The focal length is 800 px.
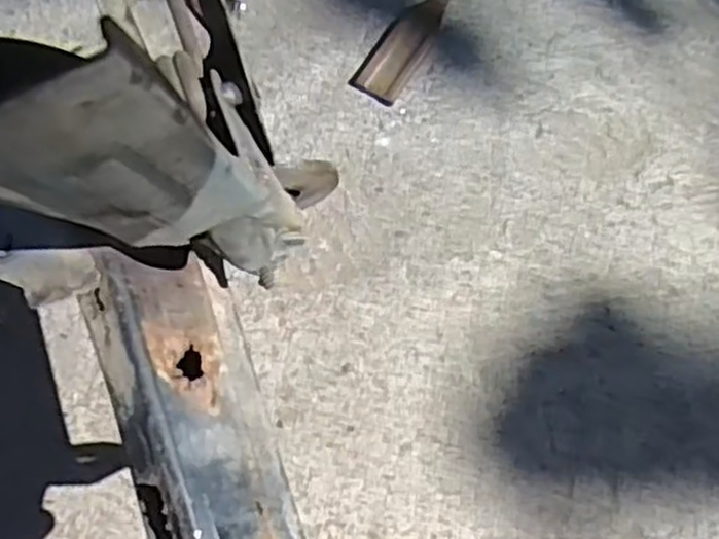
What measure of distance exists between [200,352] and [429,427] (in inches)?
7.06

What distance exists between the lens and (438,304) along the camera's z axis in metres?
0.374

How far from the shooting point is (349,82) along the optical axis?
39.5 cm

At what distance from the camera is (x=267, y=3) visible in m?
0.407

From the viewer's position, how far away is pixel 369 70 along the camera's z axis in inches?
15.49

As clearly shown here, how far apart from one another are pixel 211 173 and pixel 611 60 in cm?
31.8

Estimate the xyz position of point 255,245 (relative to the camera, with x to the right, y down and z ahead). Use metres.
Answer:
(-0.021, -0.005, 0.164)

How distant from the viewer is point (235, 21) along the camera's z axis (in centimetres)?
40.7

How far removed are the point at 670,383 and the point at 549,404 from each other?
2.21 inches

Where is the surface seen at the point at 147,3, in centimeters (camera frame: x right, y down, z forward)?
(-10.7, -13.6, 41.3)

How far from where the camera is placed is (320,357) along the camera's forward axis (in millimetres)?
374

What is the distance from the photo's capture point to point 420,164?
0.387m

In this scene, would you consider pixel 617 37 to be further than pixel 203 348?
Yes

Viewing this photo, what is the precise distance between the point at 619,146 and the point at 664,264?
0.062m

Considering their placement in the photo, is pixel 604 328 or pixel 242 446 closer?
pixel 242 446

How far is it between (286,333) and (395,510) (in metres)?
0.094

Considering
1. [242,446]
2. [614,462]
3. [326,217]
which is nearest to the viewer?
[242,446]

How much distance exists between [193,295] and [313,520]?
183mm

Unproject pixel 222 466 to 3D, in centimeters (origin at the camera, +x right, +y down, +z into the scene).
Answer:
(-3.3, 4.8, 20.0)

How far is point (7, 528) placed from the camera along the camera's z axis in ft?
1.207

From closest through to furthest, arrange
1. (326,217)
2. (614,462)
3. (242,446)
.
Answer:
(242,446)
(614,462)
(326,217)

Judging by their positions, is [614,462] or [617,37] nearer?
[614,462]

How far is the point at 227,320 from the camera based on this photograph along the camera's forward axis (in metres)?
0.233
